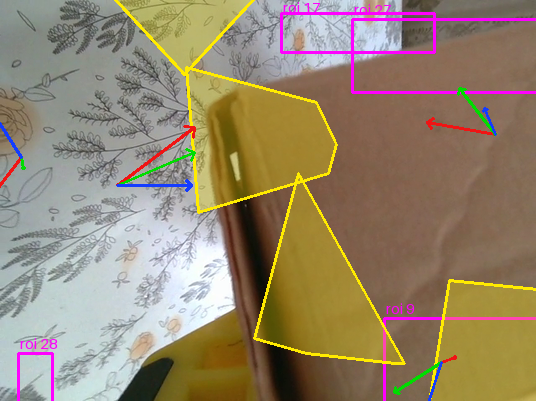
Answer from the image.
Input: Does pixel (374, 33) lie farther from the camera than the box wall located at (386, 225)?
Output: yes
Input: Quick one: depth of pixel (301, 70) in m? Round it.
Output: 0.32 m
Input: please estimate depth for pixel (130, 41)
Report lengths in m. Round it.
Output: 0.18 m
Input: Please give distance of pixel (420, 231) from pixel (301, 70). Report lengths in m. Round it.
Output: 0.29 m
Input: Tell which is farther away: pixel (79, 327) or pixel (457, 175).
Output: pixel (79, 327)
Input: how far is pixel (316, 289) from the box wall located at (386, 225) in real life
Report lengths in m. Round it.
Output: 0.02 m
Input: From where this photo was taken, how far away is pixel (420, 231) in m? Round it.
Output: 0.06 m
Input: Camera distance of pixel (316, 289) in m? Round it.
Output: 0.06 m
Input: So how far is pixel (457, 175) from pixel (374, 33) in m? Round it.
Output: 0.45 m
